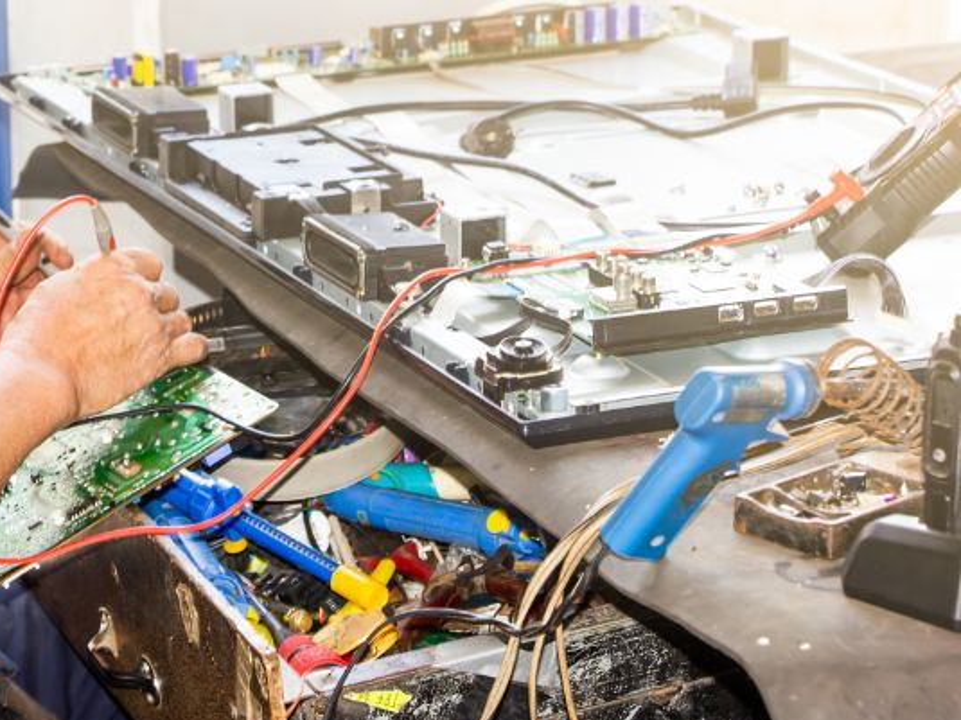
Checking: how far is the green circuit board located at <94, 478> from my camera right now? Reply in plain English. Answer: From the lens, the green circuit board located at <94, 478> is about 1.90 meters away.
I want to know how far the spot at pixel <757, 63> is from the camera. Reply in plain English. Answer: The z-distance from the camera to the spot at pixel <757, 63> is 2.52 meters.
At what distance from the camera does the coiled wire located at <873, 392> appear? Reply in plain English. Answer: The camera sees the coiled wire located at <873, 392> at a depth of 1.60 meters.
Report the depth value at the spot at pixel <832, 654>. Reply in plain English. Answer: The range from the camera to the spot at pixel <832, 654> is 1.45 meters.
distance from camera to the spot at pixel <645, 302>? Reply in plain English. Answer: The spot at pixel <645, 302> is at a depth of 1.77 meters.
